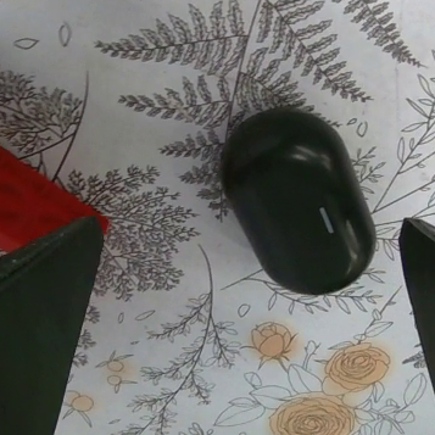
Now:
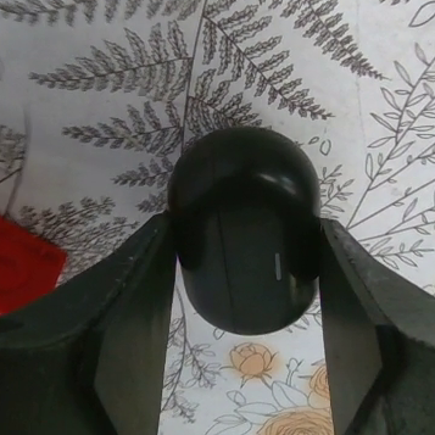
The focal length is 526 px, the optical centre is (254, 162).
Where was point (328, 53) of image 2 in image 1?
[372, 38]
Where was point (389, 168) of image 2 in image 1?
[419, 153]
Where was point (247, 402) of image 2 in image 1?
[263, 385]
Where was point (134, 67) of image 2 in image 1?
[193, 41]
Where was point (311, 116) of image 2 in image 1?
[351, 98]
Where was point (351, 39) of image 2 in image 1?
[394, 27]
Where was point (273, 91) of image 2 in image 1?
[319, 72]
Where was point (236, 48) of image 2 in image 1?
[289, 29]
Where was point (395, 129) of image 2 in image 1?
[428, 115]
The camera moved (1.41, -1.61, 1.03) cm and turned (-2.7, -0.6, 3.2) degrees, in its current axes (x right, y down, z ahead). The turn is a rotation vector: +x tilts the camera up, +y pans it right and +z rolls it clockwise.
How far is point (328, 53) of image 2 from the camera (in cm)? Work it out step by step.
Match in image 1: (372, 38)
Lens distortion: small
Corrected for the turn = (372, 38) rotated by (2.7, 0.6, -3.2) degrees = (371, 5)
Parallax in y = 5 - 53 = -48 px
Pixels from centre = 5 - 162 = -157 px
Depth = (focal length · move down - pixels from centre · move ahead) / parallax = (526 · (-1.61) - (-157) · 1.03) / (-48) = (-846.86 - (-161.71)) / (-48) = -685.15 / (-48) = 14.3 cm
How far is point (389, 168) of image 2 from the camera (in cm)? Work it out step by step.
Match in image 1: (419, 153)
Lens distortion: small
Corrected for the turn = (419, 153) rotated by (2.7, 0.6, -3.2) degrees = (424, 119)
Parallax in y = 119 - 168 = -49 px
Pixels from centre = 119 - 162 = -43 px
Depth = (focal length · move down - pixels from centre · move ahead) / parallax = (526 · (-1.61) - (-43) · 1.03) / (-49) = (-846.86 - (-44.29)) / (-49) = -802.57 / (-49) = 16.4 cm
